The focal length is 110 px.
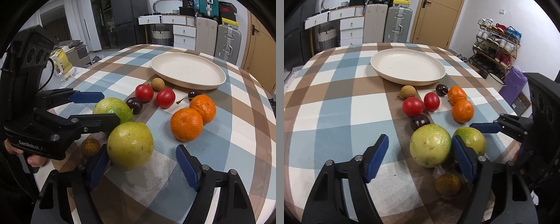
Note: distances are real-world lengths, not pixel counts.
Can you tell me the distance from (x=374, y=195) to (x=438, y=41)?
2988 millimetres

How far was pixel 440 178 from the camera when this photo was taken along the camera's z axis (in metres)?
0.131

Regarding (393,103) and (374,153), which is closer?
(374,153)

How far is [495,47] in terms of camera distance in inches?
55.23

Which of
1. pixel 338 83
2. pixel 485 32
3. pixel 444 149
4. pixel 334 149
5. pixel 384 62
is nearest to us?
pixel 444 149

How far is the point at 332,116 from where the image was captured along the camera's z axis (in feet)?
0.545

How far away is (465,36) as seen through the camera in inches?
80.63

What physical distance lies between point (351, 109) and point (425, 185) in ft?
0.641

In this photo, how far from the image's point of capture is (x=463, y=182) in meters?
0.152

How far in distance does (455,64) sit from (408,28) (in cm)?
151.8

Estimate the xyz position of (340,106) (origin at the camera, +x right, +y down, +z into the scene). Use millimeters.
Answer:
(-171, -9, 187)

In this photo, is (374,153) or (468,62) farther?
(468,62)

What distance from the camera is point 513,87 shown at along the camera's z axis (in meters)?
1.192

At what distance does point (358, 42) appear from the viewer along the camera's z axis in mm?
1358

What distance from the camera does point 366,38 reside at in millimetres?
1352

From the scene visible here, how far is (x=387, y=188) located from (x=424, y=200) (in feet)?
0.188

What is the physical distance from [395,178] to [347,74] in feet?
0.985

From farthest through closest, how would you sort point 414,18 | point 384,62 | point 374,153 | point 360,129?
1. point 414,18
2. point 384,62
3. point 360,129
4. point 374,153

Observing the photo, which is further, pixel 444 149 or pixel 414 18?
pixel 414 18

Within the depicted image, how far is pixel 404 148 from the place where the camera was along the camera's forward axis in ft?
0.572

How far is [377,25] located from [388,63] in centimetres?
162.5

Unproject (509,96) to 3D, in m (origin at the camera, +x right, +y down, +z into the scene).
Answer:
(1.358, -0.218, 1.305)

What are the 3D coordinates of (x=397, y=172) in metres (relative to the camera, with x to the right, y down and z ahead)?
(-0.036, 0.091, 0.144)
